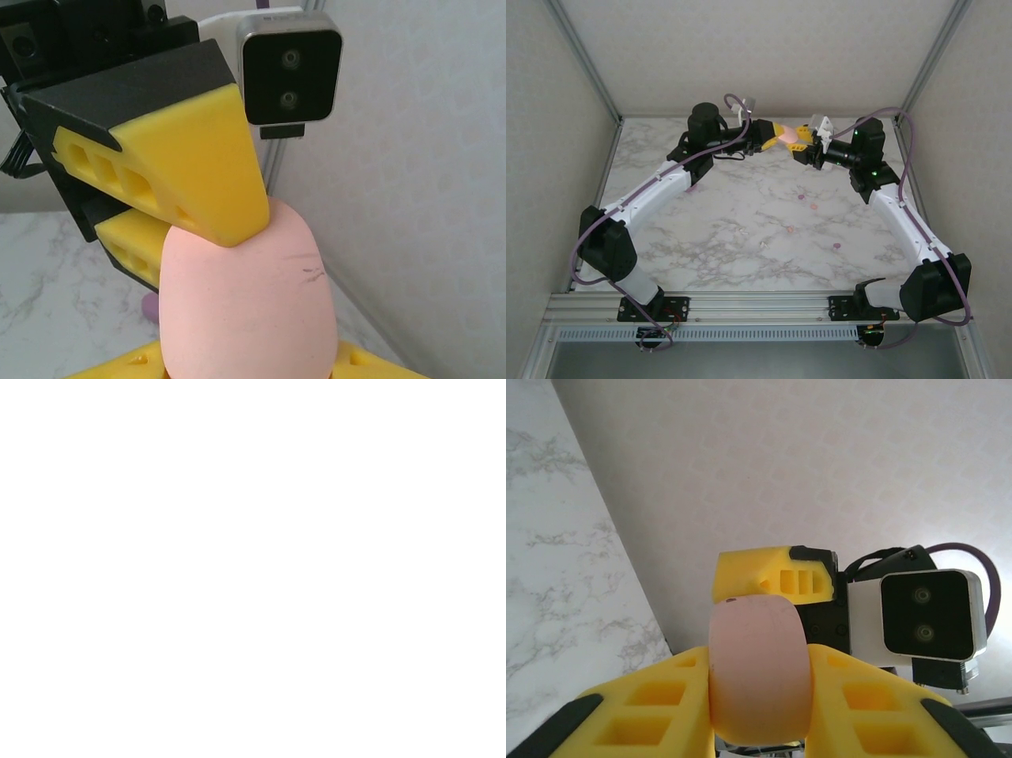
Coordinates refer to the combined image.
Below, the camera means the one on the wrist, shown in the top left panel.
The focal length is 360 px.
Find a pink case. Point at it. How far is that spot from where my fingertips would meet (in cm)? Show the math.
Where the fingertips would meet: pixel (250, 356), depth ≈ 9.4 cm
Pink case: pixel (245, 302), depth ≈ 8.3 cm
Forward = object depth - fingertip depth = 8.3 - 9.4 = -1.1 cm
Right of the fingertips ≈ -0.1 cm
Down from the fingertips ≈ -1.7 cm
Total distance = √(forward² + right² + down²) = √((-1.1)² + (-0.1)² + (-1.7)²) = 2.0 cm
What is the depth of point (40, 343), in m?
0.462
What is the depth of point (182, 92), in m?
0.079
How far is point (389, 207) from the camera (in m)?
0.599
